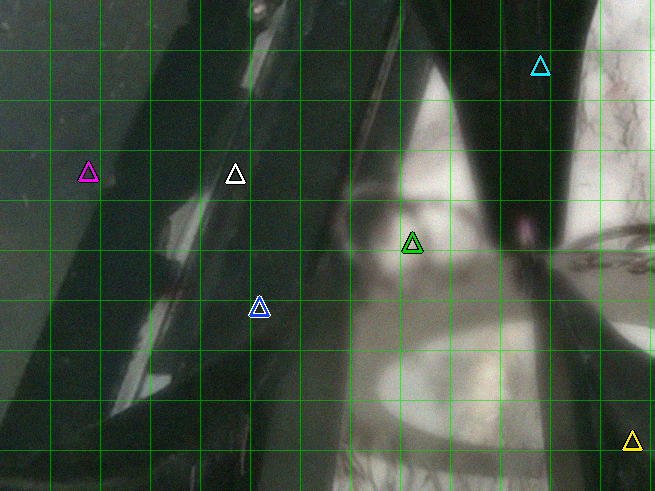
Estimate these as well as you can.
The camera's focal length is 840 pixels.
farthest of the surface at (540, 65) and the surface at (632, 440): the surface at (540, 65)
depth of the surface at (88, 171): 457mm
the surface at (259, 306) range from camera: 391mm
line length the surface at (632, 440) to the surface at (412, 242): 299mm
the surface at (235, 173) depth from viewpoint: 424mm
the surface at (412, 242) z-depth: 371mm
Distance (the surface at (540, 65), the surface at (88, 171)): 375mm
